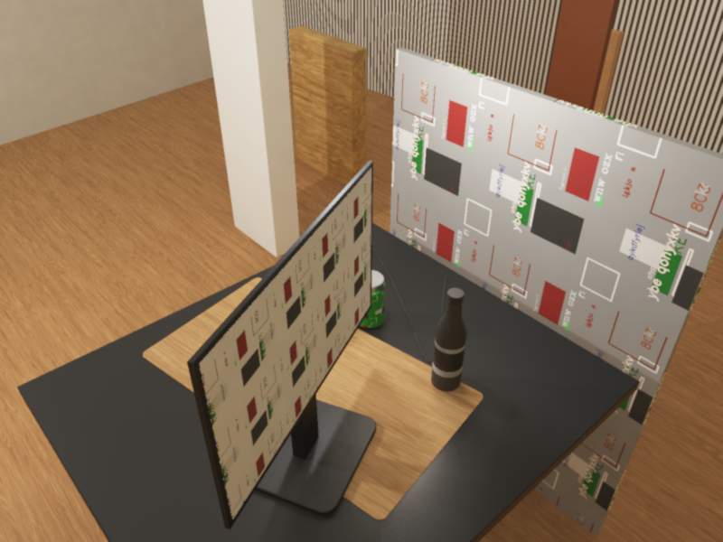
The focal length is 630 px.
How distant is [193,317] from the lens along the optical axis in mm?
1453

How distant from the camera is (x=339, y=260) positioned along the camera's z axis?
1.018 metres

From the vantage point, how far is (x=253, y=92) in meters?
2.404

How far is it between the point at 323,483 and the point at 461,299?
40.6 centimetres

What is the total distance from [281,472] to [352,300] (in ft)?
1.074

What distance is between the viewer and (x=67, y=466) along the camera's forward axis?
112.6 centimetres

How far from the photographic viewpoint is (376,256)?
65.03 inches

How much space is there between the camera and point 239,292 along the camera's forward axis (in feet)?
5.007

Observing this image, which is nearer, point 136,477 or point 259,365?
point 259,365

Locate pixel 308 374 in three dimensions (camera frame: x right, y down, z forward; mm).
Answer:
(-85, 166, 1009)

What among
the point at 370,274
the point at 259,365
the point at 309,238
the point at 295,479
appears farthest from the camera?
the point at 370,274

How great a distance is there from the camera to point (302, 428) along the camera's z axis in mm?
1073

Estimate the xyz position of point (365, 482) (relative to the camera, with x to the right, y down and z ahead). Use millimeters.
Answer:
(7, 370, 1097)

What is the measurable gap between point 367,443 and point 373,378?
0.569 ft

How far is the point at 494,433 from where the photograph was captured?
1.186m

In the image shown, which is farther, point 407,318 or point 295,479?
point 407,318

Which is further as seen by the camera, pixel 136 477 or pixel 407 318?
pixel 407 318

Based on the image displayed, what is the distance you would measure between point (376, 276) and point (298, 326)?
47.6 cm

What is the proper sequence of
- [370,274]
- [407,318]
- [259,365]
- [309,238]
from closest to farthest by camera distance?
[259,365], [309,238], [370,274], [407,318]

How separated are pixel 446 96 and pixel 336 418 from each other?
81.1 centimetres

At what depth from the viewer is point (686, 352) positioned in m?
2.334

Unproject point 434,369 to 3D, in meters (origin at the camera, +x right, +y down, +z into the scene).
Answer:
(0.146, 0.198, 1.257)

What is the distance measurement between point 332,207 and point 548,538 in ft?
4.231
